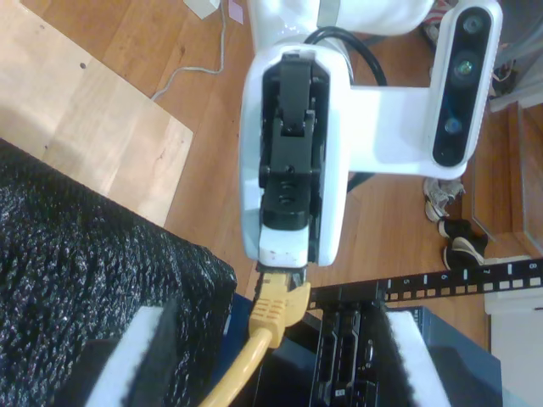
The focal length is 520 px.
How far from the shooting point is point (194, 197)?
1.745 metres

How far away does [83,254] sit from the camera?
1.658 ft

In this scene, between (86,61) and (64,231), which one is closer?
(64,231)

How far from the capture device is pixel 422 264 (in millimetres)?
2801

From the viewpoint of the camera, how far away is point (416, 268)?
2746mm

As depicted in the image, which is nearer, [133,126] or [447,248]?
[133,126]

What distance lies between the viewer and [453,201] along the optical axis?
3.062 metres

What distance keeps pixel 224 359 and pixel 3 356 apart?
0.296 m

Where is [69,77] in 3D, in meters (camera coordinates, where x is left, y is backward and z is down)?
(0.250, -0.625, -0.149)

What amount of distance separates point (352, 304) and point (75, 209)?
319 mm

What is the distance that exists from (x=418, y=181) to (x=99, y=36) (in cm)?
196.7

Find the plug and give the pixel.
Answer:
(276, 308)

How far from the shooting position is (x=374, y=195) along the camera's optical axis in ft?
8.423

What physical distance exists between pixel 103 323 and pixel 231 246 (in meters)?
1.326

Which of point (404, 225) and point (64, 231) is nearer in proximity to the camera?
point (64, 231)

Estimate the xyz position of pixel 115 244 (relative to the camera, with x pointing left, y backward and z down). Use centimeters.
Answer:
(16.6, -53.2, 4.4)

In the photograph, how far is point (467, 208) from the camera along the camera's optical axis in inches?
119.15

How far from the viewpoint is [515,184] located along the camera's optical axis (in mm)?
3161
